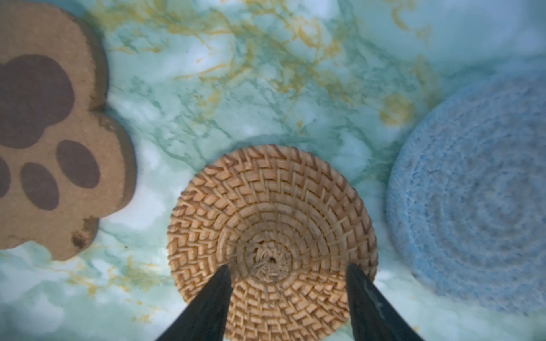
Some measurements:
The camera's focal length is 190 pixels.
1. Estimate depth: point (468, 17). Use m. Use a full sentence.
Point (468, 17) lies at roughly 0.079 m from the camera.
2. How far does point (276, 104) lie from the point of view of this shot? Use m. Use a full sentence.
Relative to the camera, point (276, 104) sits at a depth of 0.089 m.
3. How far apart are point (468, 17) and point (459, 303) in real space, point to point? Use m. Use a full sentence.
Point (468, 17) and point (459, 303) sit about 0.129 m from each other.
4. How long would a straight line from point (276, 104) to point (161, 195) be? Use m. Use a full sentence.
Measured in 3D, the distance from point (276, 104) to point (161, 195) is 0.075 m.
